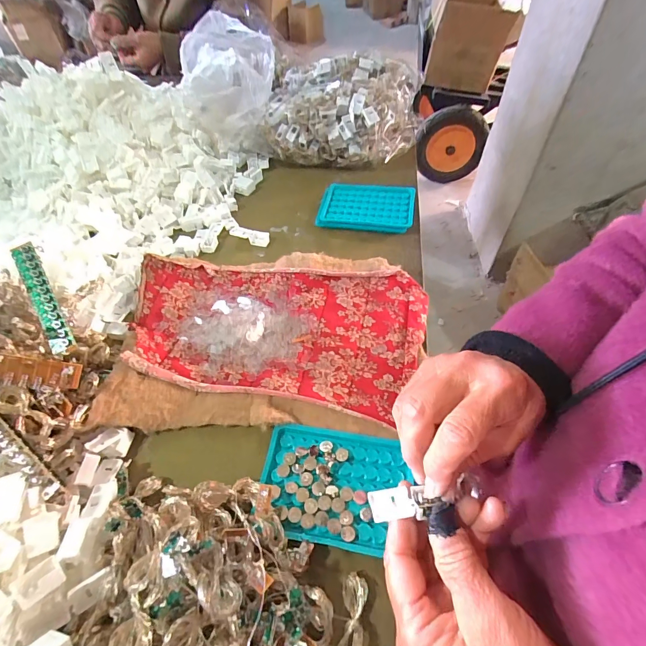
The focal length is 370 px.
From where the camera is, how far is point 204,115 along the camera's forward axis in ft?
1.970

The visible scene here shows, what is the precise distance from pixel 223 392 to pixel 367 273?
0.225m

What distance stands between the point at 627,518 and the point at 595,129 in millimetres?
1143

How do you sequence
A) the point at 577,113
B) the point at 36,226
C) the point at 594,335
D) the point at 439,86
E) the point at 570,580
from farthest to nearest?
the point at 439,86, the point at 577,113, the point at 36,226, the point at 594,335, the point at 570,580

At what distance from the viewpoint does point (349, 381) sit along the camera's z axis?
37.8cm

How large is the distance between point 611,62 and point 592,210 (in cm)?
41.5

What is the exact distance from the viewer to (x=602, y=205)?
1.137 metres

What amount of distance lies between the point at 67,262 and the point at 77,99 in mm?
288

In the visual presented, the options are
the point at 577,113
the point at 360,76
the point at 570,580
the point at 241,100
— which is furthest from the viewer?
the point at 577,113

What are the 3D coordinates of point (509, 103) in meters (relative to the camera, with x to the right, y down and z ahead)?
(0.593, -0.698, 1.181)

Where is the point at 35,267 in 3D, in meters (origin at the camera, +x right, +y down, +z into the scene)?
(-0.283, -0.055, 0.367)

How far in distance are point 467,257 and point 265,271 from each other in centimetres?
118.8

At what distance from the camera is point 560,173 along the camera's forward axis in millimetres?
1090

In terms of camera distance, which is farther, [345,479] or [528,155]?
[528,155]

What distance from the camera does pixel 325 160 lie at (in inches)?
24.76

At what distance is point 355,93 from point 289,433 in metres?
0.515

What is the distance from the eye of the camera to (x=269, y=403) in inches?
14.07

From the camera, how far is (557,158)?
1048 mm

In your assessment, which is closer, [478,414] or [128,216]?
[478,414]

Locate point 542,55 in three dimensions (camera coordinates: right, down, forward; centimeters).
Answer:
(58.5, -71.0, 99.1)

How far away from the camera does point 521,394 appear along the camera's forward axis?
8.95 inches

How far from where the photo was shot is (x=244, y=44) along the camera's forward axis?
0.630 metres

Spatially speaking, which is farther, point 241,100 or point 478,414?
point 241,100
